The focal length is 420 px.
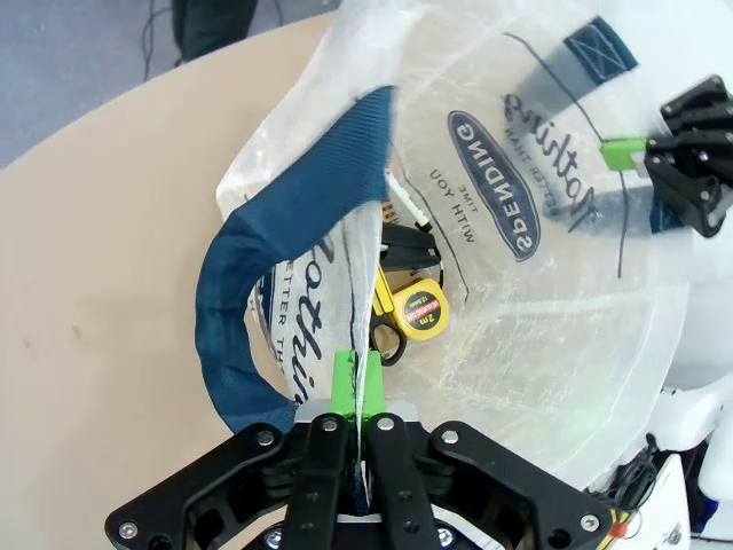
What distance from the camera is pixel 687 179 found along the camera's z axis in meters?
0.17

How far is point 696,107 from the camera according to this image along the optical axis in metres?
0.17

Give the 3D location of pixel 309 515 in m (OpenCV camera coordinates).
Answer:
(-0.009, 0.045, 0.071)

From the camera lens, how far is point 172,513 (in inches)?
2.79

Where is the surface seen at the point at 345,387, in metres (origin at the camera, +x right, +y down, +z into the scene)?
(-0.004, 0.032, 0.124)

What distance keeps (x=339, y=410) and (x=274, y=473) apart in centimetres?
2.8

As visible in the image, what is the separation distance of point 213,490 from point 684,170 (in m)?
0.27

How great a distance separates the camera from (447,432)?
100mm

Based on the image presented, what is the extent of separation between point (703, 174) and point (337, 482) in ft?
0.81

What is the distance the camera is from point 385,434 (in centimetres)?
9.8

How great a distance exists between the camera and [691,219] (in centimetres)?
17.7

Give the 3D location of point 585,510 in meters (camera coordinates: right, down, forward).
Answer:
(0.049, 0.048, 0.070)

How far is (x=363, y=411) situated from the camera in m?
0.11

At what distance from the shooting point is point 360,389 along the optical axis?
0.12 metres

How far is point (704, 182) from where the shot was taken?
166mm

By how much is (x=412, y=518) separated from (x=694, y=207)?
213mm

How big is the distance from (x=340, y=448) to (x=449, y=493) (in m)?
0.03
